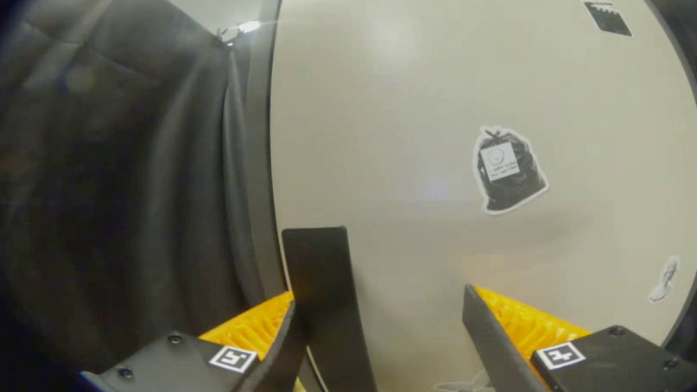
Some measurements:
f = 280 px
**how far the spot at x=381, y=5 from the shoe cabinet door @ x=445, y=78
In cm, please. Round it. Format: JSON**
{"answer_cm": 8}

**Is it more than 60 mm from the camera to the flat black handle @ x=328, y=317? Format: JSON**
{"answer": true}

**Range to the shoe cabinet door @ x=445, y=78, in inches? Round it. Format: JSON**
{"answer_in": 6}

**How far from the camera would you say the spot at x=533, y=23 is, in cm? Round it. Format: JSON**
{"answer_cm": 12}

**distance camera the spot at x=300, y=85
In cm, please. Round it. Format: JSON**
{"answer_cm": 17}

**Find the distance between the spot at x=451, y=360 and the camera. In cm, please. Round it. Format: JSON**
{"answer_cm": 14}

